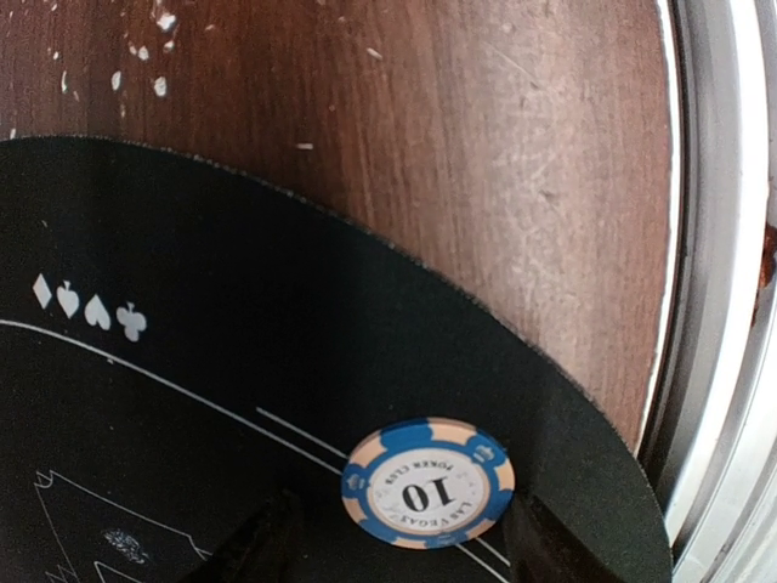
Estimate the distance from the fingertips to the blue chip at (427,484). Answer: Around 1.4 centimeters.
